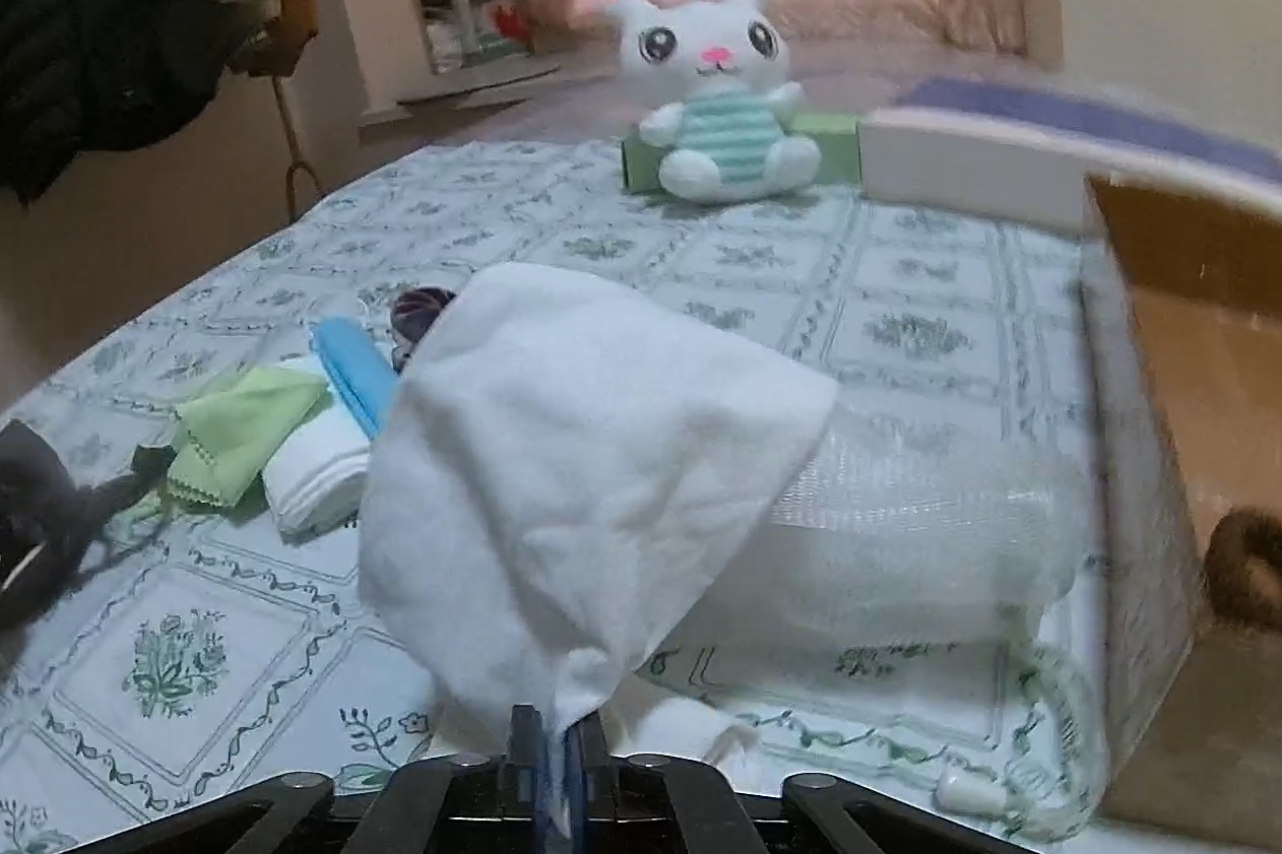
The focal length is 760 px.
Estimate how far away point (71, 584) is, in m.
0.273
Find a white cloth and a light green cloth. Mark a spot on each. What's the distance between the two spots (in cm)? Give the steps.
White cloth: at (578, 453), depth ≈ 13.7 cm
Light green cloth: at (234, 425), depth ≈ 28.1 cm
Difference in the image plane ≈ 13.4 cm
Depth difference = 28.1 − 13.7 = 14.4 cm
Total distance = √(difference in the image plane² + depth difference²) = √(13.4² + 14.4²) = 19.7 cm
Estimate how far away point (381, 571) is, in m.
0.158
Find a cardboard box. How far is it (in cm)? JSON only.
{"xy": [832, 132], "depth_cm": 46.1}
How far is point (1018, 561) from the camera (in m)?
0.148
